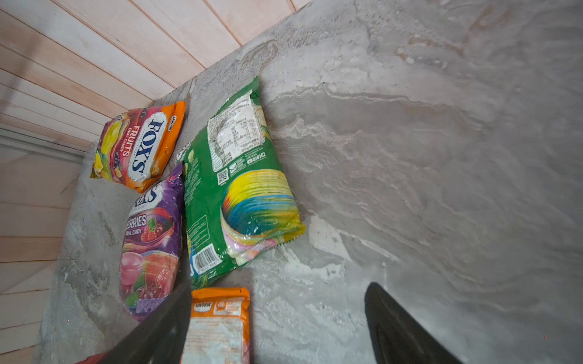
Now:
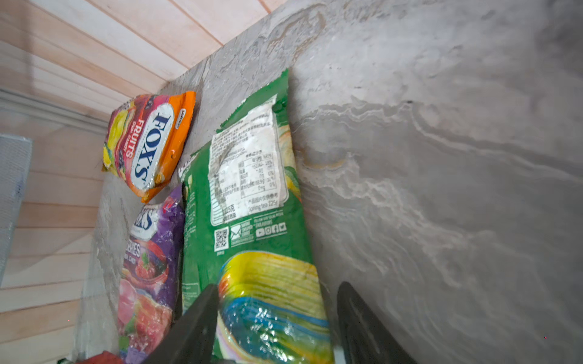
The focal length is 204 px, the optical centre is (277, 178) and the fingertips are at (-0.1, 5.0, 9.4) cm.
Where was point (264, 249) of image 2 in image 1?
[253, 169]
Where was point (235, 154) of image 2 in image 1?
[228, 124]
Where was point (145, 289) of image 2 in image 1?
[152, 248]
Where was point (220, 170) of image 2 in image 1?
[218, 136]
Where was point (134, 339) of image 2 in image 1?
[143, 291]
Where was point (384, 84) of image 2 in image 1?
[311, 77]
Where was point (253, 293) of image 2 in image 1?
[248, 196]
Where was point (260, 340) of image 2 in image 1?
[254, 221]
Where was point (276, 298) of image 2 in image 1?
[263, 192]
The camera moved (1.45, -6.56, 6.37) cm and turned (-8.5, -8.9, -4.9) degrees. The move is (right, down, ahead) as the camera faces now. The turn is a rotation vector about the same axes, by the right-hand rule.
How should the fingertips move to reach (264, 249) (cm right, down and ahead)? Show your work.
Same point in image 1: (253, 169)
Lens distortion: small
Corrected for the turn = (253, 169) rotated by (8.5, 8.9, 4.9) degrees = (287, 138)
Shift in y = 138 - 249 = -111 px
Pixels from centre = 138 - 178 = -40 px
Depth = (focal length · move down - pixels from centre · move ahead) / shift = (204 · (-6.56) - (-40) · 6.37) / (-111) = (-1338.24 - (-254.8)) / (-111) = -1083.44 / (-111) = 9.8 cm
Right of the camera ≈ -0.6 cm
Down from the camera ≈ 3.2 cm
Offset = (right, down, depth) - fingertips = (-0.6, 3.2, 9.8) - (-0.1, 5.0, 9.4) = (-0.5, -1.8, 0.4) cm
Between the fingers? maybe
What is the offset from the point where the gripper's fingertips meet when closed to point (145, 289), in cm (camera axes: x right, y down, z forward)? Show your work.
Same point in image 1: (152, 248)
Lens distortion: small
Corrected for the turn = (152, 248) rotated by (8.5, 8.9, 4.9) degrees = (192, 203)
Shift in y = 203 - 289 = -86 px
Pixels from centre = 203 - 178 = 25 px
Depth = (focal length · move down - pixels from centre · move ahead) / shift = (204 · (-6.56) - 25 · 6.37) / (-86) = (-1338.24 - 159.25) / (-86) = -1497.49 / (-86) = 17.4 cm
Right of the camera ≈ -11.2 cm
Down from the camera ≈ 8.9 cm
Offset = (right, down, depth) - fingertips = (-11.2, 8.9, 17.4) - (-0.1, 5.0, 9.4) = (-11.1, 3.9, 8.0) cm
Between the fingers? no
